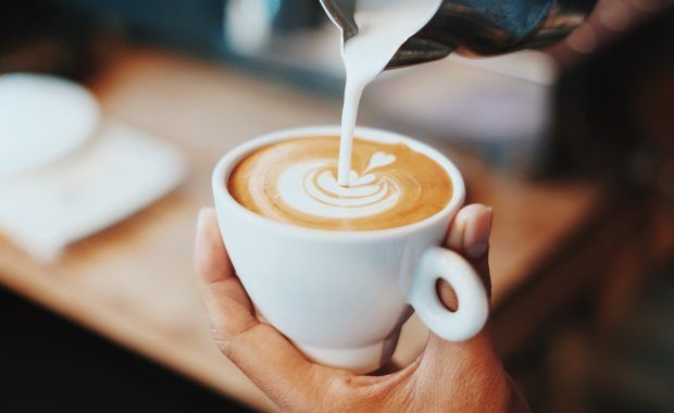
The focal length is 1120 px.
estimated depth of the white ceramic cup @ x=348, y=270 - 38.9 cm
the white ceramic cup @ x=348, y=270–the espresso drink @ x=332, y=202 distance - 4.1 cm
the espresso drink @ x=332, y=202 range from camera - 42.2 cm
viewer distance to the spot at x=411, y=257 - 39.4 cm
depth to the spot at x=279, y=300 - 40.7 cm
